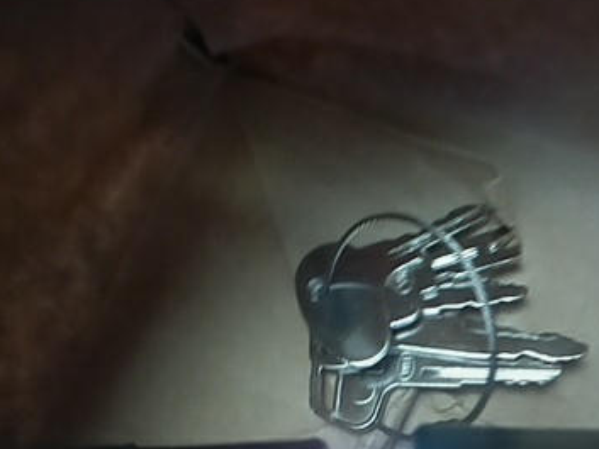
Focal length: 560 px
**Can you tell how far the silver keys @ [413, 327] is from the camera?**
13.2 cm

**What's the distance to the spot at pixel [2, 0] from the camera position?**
11.9 cm

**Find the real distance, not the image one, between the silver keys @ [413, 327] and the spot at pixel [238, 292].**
4.8 cm

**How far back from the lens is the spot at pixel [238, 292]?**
15.2 cm

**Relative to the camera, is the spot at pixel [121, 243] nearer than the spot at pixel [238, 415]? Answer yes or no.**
No

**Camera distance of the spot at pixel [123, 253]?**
16.5 cm

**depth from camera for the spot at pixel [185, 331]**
15.3 cm

